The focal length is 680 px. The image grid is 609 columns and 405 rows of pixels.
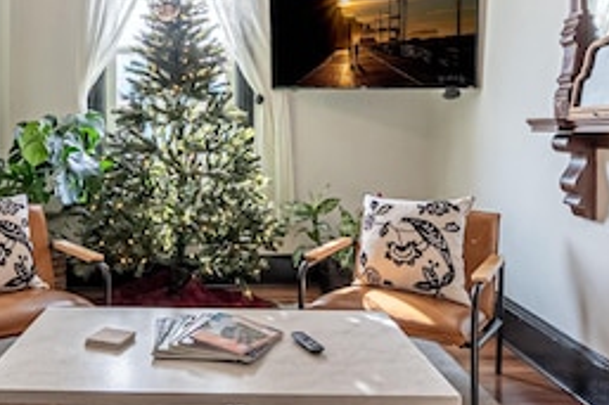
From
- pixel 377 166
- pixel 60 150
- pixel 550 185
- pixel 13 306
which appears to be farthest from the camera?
pixel 377 166

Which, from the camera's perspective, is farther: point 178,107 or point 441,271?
point 178,107

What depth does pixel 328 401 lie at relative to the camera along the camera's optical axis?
5.99 feet

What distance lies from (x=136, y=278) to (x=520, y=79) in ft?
7.75

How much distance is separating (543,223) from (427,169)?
1.56 m

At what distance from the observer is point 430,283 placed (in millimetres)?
3087

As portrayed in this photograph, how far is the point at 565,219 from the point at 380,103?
184 cm

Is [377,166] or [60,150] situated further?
[377,166]

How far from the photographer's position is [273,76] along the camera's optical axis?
445 cm

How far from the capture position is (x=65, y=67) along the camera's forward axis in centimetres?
441

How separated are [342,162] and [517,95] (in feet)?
4.87

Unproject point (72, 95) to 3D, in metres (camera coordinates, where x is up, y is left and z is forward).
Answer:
(0.73, 1.59, 4.43)

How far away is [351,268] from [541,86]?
4.80ft

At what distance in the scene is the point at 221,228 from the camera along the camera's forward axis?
3.82 meters

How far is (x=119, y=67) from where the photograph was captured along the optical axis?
453 cm

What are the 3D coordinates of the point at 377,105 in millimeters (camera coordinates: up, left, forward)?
(680, -478, 4722)

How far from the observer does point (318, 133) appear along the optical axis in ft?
15.4

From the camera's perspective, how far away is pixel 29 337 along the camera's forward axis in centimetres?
215

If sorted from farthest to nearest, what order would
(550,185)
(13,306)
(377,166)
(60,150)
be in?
(377,166) → (60,150) → (550,185) → (13,306)

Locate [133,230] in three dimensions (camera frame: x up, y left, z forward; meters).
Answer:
(-0.15, 0.96, 3.74)

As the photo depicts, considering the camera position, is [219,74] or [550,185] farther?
[219,74]

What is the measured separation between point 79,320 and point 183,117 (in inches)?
71.9

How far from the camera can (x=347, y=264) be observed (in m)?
3.92
